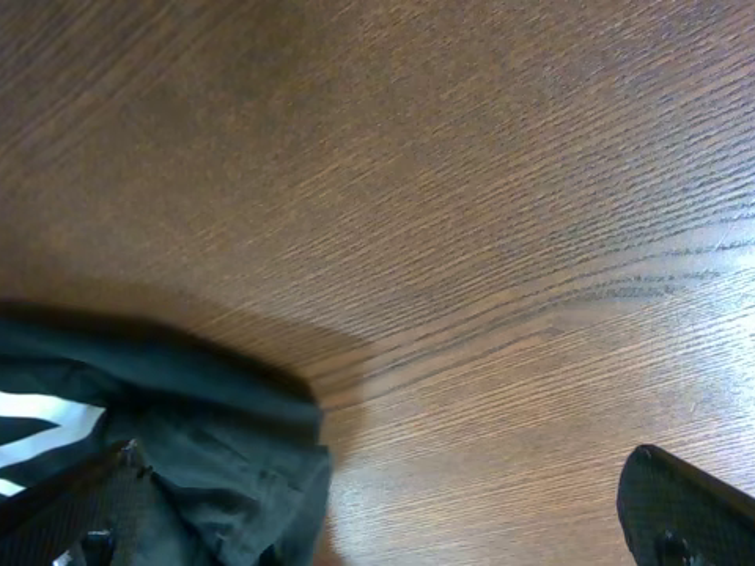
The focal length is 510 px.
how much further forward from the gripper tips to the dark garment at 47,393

About 15.5 cm along the axis.

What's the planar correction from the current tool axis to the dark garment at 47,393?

To center the dark garment at 47,393 on the tool axis, the gripper moves 18.6 cm to the left and 10.1 cm down.

